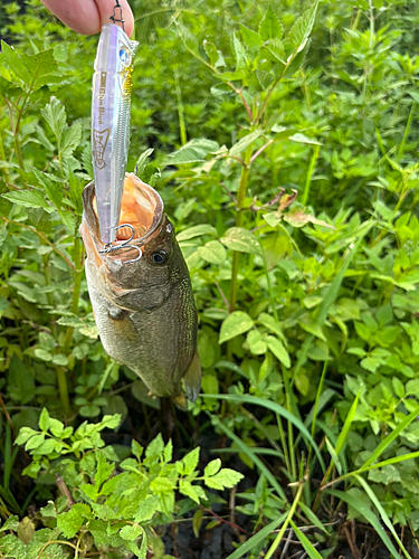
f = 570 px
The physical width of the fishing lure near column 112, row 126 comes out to 0.017 m.
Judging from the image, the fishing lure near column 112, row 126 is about 0.116 m long.
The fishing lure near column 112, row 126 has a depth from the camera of 0.267 m.
